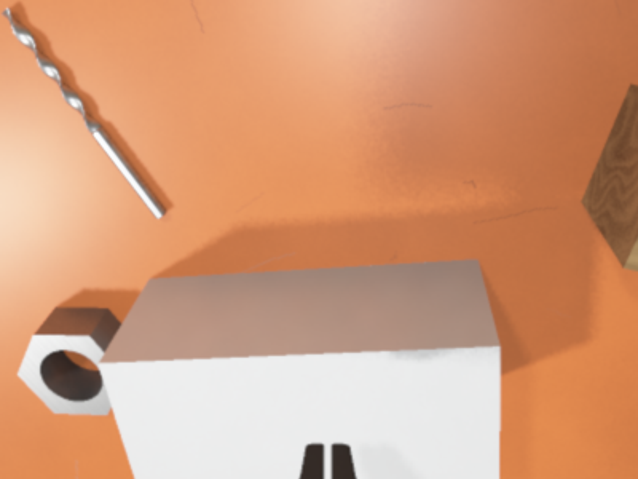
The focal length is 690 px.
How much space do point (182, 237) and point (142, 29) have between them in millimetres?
50

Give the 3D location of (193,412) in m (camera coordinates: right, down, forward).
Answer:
(-0.028, 0.038, 0.150)

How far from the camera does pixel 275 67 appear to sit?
151 mm

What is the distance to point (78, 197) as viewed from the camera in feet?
0.56

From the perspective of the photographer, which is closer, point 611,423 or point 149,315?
point 149,315

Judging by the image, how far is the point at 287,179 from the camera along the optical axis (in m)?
0.16

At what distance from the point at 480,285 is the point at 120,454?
12.3cm

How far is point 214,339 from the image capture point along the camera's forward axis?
0.490 ft

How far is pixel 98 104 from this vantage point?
15.8 centimetres

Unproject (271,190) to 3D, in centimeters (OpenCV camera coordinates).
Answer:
(-1.1, -1.2, 16.4)

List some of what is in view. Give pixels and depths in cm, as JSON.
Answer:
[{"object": "nut", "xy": [59, 369], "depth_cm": 18.7}, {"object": "block", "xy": [310, 377], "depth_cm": 14.3}]

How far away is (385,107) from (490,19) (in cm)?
2.8

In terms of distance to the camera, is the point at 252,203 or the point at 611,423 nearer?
the point at 252,203

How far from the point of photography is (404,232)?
0.17 m

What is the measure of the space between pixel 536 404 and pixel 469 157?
0.244ft

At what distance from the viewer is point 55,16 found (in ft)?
0.49

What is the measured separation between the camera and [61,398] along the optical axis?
18.2 centimetres
